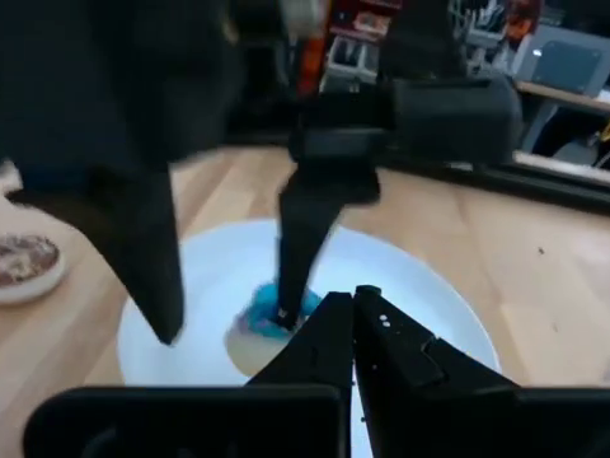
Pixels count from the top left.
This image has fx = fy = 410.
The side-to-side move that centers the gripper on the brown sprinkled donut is 18 cm to the left.
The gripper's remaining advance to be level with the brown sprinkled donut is 11 cm.
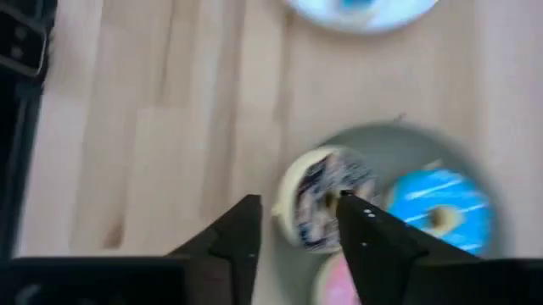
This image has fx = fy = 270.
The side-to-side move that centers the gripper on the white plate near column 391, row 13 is 9 cm to the right.
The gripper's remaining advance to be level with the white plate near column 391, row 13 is 18 cm.
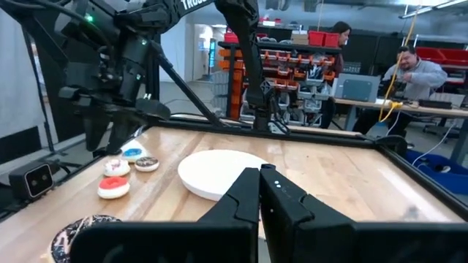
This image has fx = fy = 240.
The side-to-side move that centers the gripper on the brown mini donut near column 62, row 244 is 20 cm to the left.
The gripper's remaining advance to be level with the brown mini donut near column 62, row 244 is 10 cm.
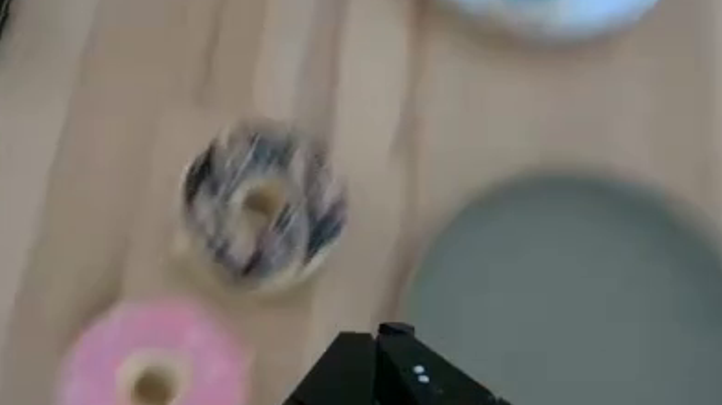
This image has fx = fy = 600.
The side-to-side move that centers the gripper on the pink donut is 8 cm to the left.
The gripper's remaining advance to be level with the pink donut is 12 cm.
